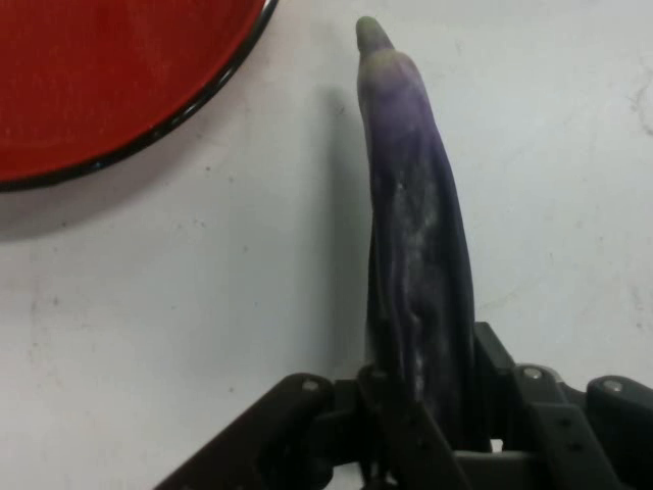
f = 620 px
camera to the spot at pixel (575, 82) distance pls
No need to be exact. 27 centimeters
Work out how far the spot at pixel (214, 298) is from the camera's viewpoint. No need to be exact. 25 centimeters
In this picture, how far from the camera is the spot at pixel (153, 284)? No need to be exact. 26 centimeters
